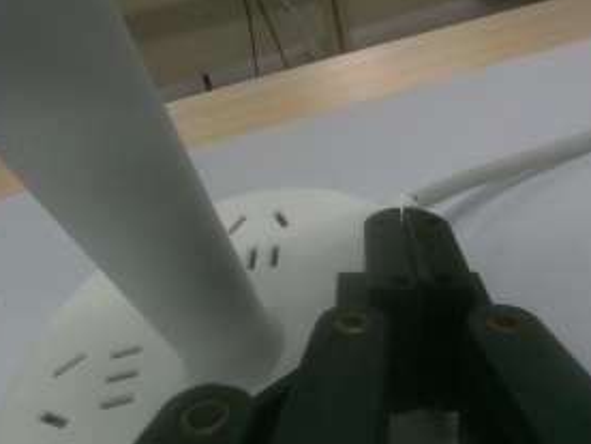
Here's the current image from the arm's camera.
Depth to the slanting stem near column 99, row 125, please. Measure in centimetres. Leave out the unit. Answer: 6.4
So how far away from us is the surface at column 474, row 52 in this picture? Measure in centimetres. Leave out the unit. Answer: 28.1
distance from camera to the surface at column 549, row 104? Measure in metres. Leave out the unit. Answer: 0.192
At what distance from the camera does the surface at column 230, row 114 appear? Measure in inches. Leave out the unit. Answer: 11.3
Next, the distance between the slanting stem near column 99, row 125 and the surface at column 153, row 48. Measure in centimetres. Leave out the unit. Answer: 130.3
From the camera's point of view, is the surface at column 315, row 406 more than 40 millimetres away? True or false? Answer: true
